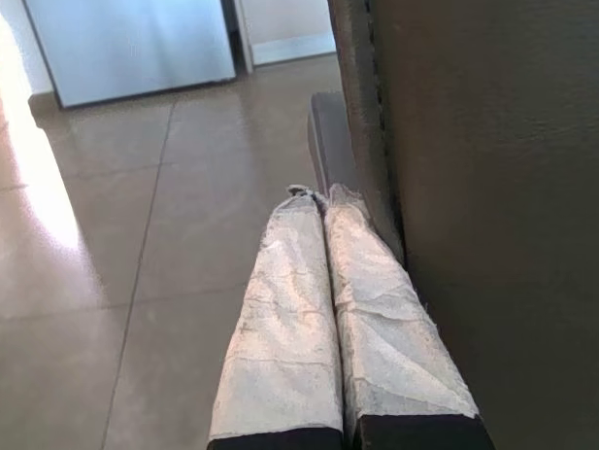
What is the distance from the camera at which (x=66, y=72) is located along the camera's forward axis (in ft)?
6.693

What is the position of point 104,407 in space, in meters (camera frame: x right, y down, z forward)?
(-0.318, 0.298, 0.997)

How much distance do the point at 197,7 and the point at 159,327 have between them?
1228 millimetres

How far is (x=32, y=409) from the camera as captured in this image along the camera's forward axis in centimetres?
101.2

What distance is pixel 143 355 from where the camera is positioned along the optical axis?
1.084 m

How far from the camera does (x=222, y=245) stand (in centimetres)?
132.2

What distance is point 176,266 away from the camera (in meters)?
1.285

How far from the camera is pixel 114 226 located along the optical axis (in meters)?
1.435

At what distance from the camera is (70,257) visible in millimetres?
1363

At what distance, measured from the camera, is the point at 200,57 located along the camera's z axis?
2091 millimetres

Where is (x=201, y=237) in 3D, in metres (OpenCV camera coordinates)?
(-0.214, 0.029, 1.360)

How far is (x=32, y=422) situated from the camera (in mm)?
988

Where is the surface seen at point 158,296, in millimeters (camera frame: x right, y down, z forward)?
(-274, 141, 1209)
